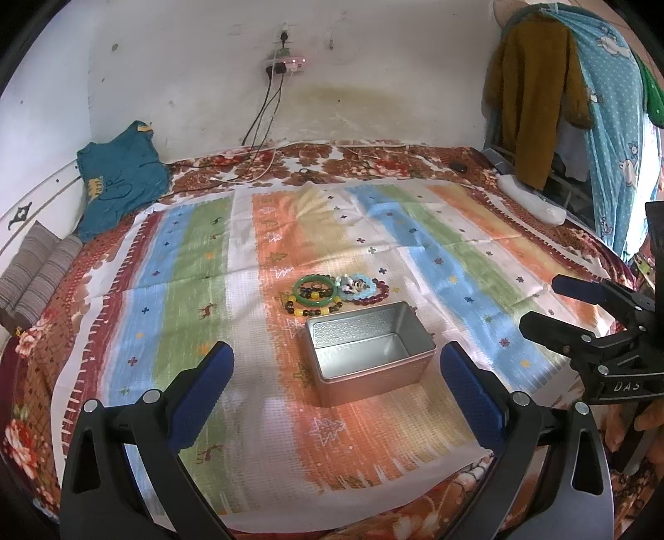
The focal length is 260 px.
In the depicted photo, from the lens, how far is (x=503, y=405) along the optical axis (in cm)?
6.1

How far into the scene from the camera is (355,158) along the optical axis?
100.1cm

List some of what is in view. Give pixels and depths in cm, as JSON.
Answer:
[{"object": "silver tin", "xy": [369, 353], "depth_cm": 34.6}, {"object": "striped cloth", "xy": [207, 290], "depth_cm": 40.5}]

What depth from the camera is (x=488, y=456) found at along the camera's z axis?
0.659 feet

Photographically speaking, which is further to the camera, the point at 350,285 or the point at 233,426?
the point at 350,285

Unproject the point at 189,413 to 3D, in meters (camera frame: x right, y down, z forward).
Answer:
(-0.050, 0.048, 0.067)

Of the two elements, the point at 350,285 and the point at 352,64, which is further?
the point at 352,64

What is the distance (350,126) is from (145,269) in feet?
3.37

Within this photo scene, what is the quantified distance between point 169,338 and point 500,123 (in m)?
1.69

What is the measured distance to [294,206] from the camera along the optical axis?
688 mm

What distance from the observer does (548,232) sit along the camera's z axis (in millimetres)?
726

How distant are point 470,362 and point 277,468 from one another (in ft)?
0.77

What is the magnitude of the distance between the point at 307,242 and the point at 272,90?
2.613ft

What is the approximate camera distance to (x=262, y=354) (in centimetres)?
32.3

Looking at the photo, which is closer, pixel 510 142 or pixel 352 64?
pixel 352 64

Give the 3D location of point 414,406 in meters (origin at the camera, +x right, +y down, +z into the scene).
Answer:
(0.097, 0.164, 0.276)

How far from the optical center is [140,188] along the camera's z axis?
2.227 ft

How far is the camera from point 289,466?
207 millimetres
